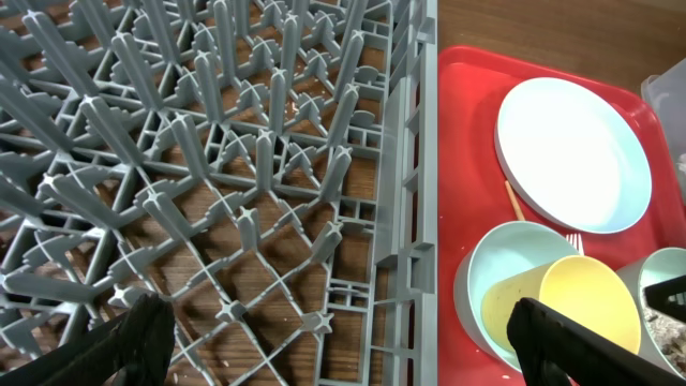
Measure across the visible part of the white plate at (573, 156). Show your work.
Actual size ≈ 18.4 cm
Edges: (508, 94), (637, 222)
Size in pixels = √((637 - 508)² + (222 - 94)²) = 182 px
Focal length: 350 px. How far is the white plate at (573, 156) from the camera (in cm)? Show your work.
Depth = focal length × actual size / size in pixels = 350 × 18.4 / 182 = 35.4 cm
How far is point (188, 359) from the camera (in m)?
0.244
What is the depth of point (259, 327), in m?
0.262
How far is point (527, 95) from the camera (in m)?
0.390
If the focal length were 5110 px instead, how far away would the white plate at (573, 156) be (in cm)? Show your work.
Depth = focal length × actual size / size in pixels = 5110 × 18.4 / 182 = 516.6 cm
